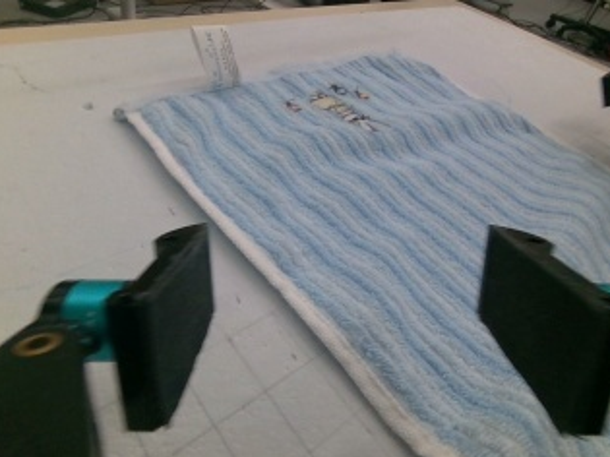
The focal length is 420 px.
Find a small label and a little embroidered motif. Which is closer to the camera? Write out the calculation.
Small label: pixel (217, 51), depth: about 26.8 cm
Little embroidered motif: pixel (335, 101), depth: about 30.2 cm
Depths: 26.8 < 30.2
Closer: small label
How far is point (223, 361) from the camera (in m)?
0.15
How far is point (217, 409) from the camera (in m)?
0.14
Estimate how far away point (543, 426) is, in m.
0.15
